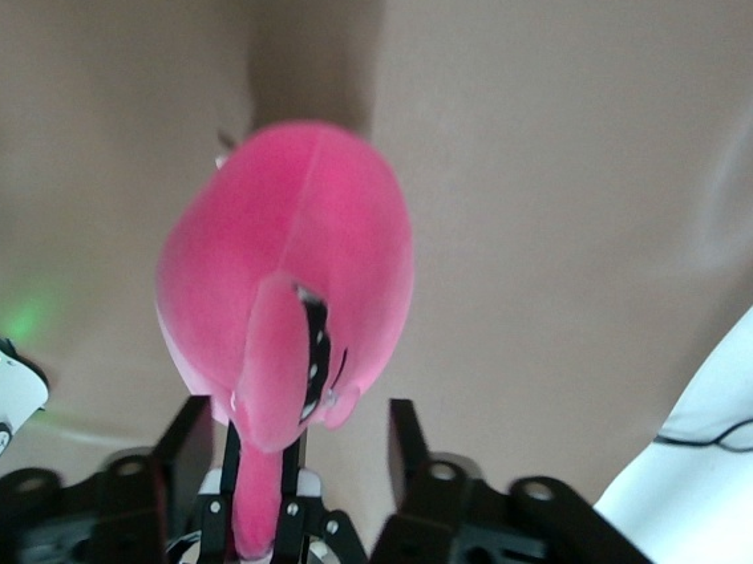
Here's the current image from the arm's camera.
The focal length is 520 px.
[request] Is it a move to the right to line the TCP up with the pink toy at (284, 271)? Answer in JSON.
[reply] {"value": false}
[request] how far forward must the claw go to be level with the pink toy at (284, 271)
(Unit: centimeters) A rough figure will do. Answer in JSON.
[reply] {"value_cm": 9}
